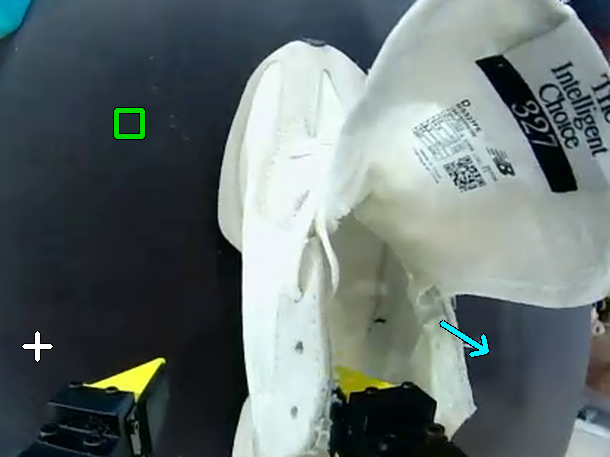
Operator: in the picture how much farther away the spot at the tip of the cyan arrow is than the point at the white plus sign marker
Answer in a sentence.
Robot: The spot at the tip of the cyan arrow is farther by 80 mm.
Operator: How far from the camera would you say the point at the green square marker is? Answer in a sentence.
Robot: It's about 175 mm away.
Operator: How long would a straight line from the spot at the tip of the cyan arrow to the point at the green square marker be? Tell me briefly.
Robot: Roughly 320 mm.
